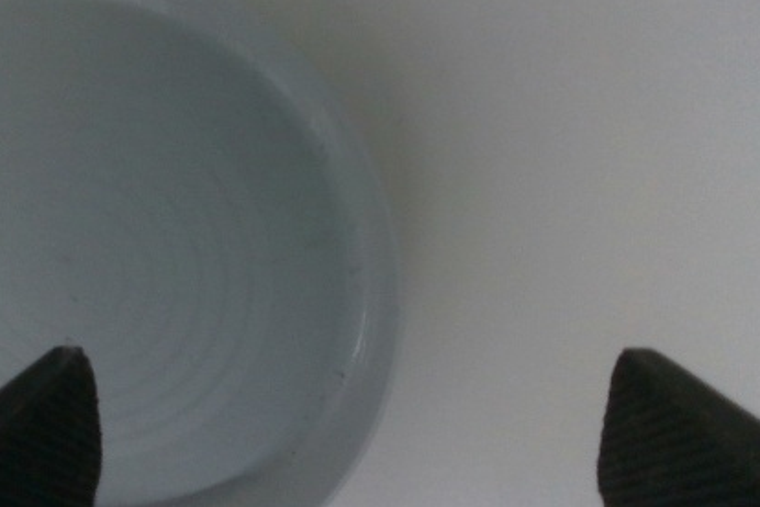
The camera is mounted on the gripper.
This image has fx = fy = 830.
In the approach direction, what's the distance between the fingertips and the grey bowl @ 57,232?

About 11.7 centimetres

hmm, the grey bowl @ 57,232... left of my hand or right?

Left

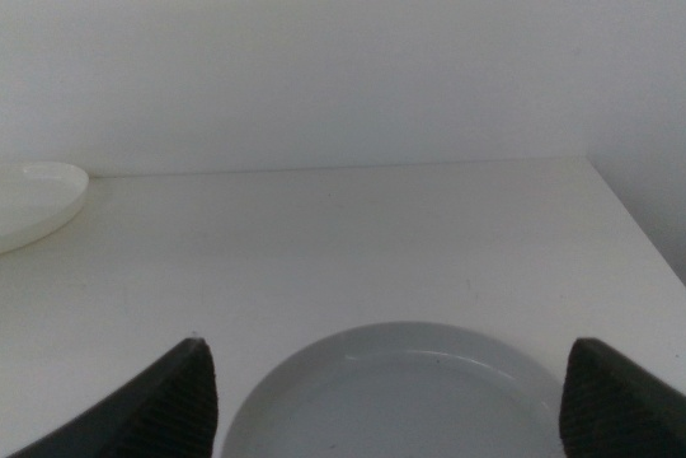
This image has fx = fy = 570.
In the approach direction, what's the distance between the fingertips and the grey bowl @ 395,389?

About 18.9 centimetres

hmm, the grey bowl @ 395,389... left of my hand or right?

Right

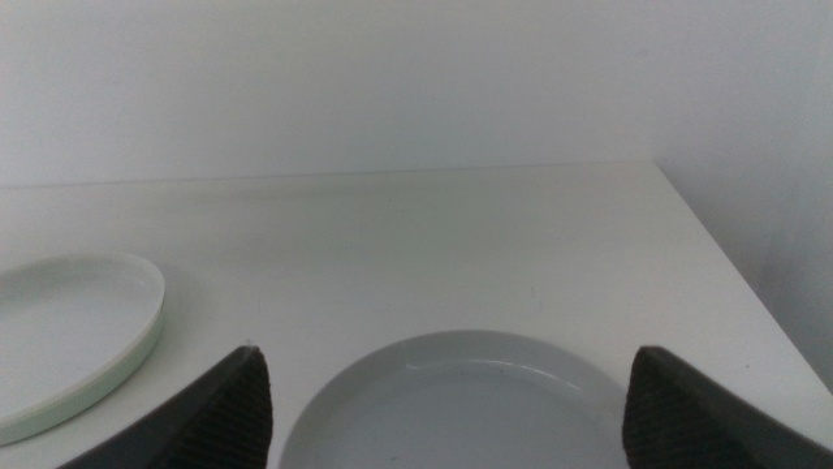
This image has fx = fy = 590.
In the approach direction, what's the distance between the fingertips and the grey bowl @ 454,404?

About 18.6 centimetres

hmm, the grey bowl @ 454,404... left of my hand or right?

Right

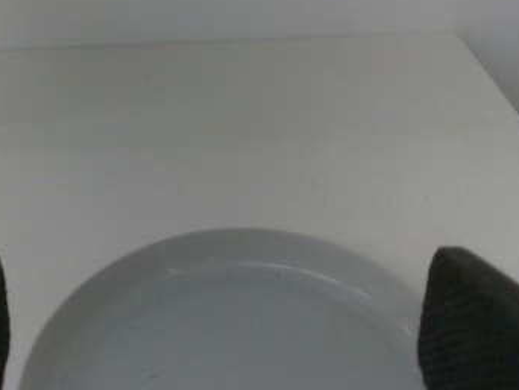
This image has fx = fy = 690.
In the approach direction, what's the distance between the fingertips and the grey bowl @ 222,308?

About 18.9 centimetres

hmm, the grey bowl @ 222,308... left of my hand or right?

Right

